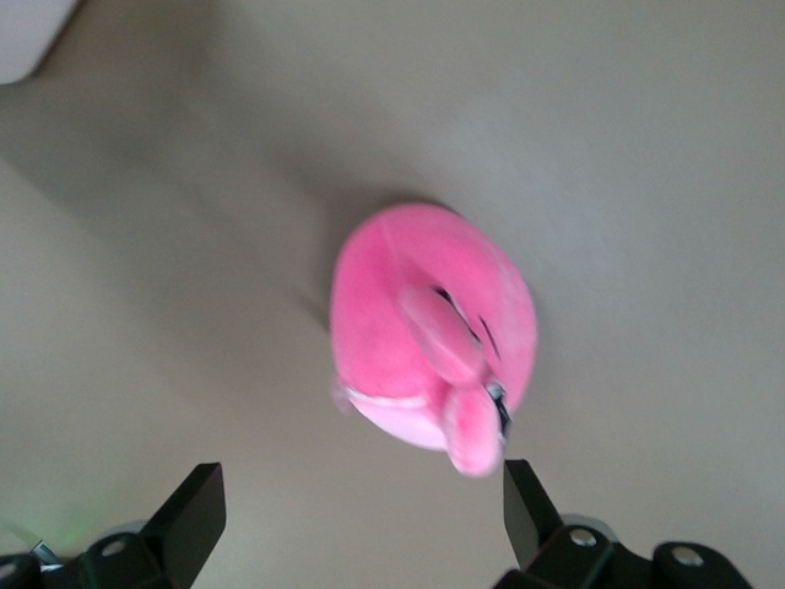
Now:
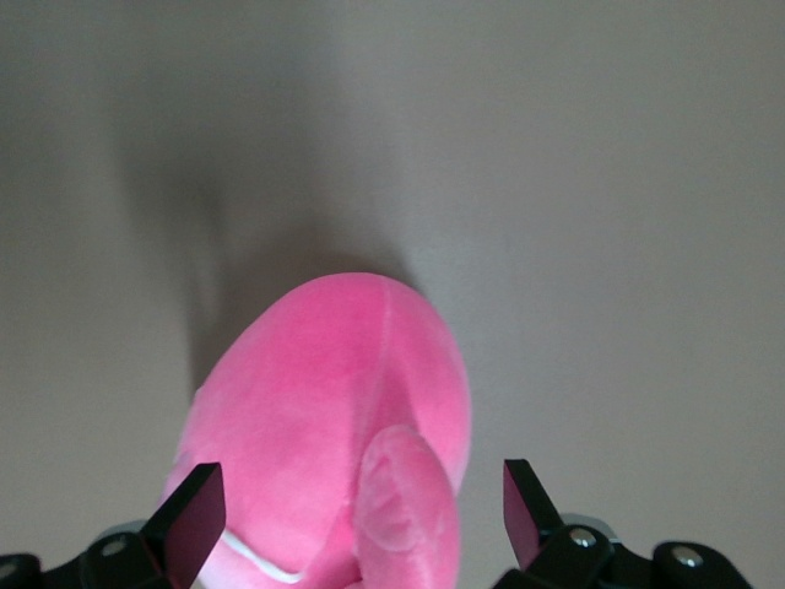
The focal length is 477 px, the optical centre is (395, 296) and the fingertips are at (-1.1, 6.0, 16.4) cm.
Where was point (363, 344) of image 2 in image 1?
[381, 262]
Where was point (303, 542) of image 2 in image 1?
[411, 381]
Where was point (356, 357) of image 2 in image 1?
[380, 271]
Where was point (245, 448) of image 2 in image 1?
[356, 352]
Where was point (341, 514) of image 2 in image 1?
[419, 354]
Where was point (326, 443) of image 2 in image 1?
[388, 324]
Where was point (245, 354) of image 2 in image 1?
[334, 310]
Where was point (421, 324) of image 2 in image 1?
[411, 225]
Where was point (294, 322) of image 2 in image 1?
[345, 277]
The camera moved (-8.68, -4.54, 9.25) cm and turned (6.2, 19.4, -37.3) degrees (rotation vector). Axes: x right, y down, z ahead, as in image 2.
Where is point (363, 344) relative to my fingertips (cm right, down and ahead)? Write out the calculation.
Match in image 1: (381, 262)
Lens distortion: small
Corrected for the turn = (381, 262) rotated by (-6.2, -19.4, 37.3) degrees = (232, 255)
Disparity in x = 232 - 363 = -131 px
Pixels from centre = 232 - 395 = -163 px
Depth = (focal length · move right - pixels from centre · move ahead) / disparity = (477 · (-8.68) - (-163) · 9.25) / (-131) = (-4140.36 - (-1507.75)) / (-131) = -2632.61 / (-131) = 20.1 cm
Right of the camera = (x - centre x) · depth / focal length = (363 - 395) · 20.1 / 477 = -1.3 cm
Down from the camera = (y - centre y) · depth / focal length = (344 - 296) · 20.1 / 477 = 2.0 cm
From the fingertips = (right, down, depth) - fingertips = (-1.3, 2.0, 20.1) - (-1.1, 6.0, 16.4) = (-0.2, -4.0, 3.7) cm
If I closed now, would that point be between the fingertips? no
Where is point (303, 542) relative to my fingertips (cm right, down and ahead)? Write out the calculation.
Match in image 1: (411, 381)
Lens distortion: small
Corrected for the turn = (411, 381) rotated by (-6.2, -19.4, 37.3) degrees = (176, 377)
Disparity in y = 377 - 542 = -165 px
Pixels from centre = 377 - 296 = 81 px
Depth = (focal length · move down - pixels from centre · move ahead) / disparity = (477 · (-4.54) - 81 · 9.25) / (-165) = (-2165.58 - 749.25) / (-165) = -2914.83 / (-165) = 17.7 cm
Right of the camera ≈ -3.5 cm
Down from the camera ≈ 9.3 cm
From the fingertips = (right, down, depth) - fingertips = (-3.5, 9.3, 17.7) - (-1.1, 6.0, 16.4) = (-2.4, 3.3, 1.3) cm
If I closed now, would that point be between the fingertips? no
